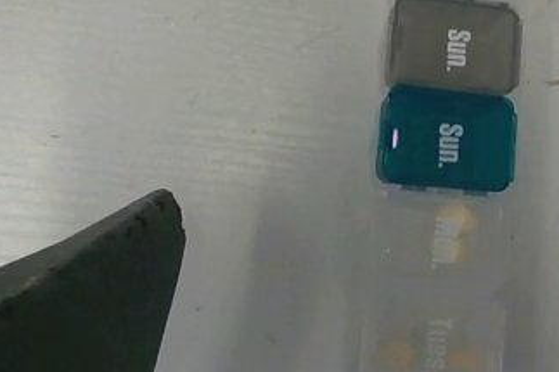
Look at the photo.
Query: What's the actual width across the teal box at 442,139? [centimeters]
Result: 2.8 cm
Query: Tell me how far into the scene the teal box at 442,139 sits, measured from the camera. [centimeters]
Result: 19.4 cm
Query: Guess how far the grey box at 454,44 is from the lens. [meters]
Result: 0.199 m
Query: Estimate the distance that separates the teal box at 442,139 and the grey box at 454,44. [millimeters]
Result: 29 mm
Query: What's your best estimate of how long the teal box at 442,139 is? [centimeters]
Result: 4.0 cm
